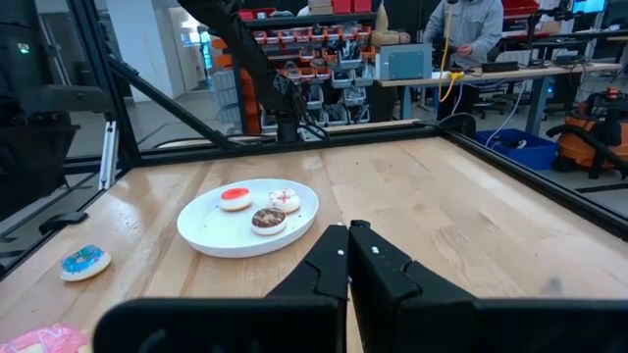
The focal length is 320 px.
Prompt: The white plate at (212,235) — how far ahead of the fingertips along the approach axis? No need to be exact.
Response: I'd say 11 in.

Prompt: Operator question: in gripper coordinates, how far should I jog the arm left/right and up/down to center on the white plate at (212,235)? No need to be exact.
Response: Move the gripper 6 in left and 7 in down.

